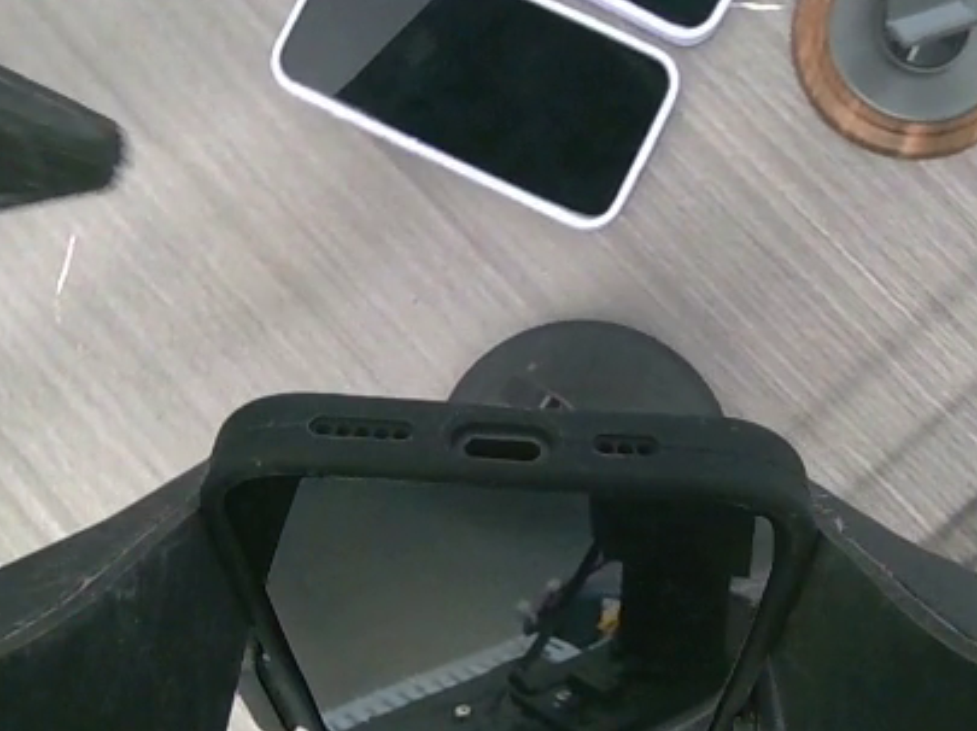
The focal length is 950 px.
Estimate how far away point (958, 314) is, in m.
0.357
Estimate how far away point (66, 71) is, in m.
0.384
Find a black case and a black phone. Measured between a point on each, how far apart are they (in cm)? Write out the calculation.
Black case: pixel (297, 435), depth: about 10.8 cm
Black phone: pixel (517, 609), depth: about 12.3 cm
Difference in the image plane: about 3.5 cm
Depth difference = 12.3 - 10.8 = 1.5 cm
Total distance = sqrt(difference in the image plane^2 + depth difference^2) = sqrt(3.5^2 + 1.5^2) = 3.8 cm
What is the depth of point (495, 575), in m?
0.118
